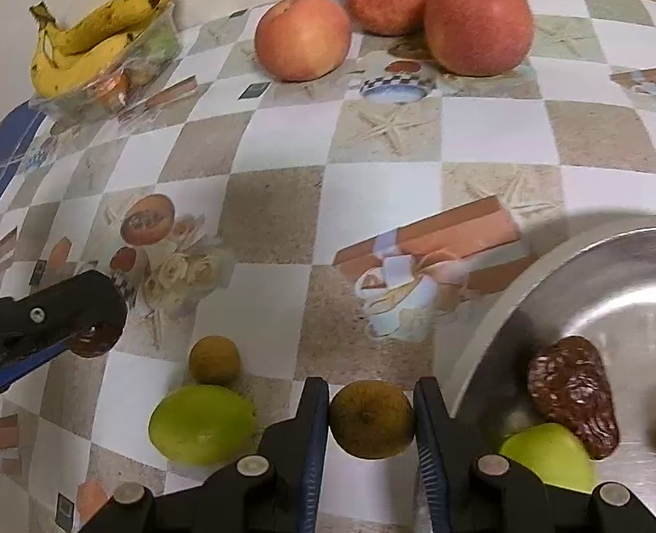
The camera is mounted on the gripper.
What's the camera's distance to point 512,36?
20.5 cm
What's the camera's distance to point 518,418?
15.1 cm
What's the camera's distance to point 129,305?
24.4 cm
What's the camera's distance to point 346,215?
21.9 cm
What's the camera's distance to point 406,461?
16.1 cm
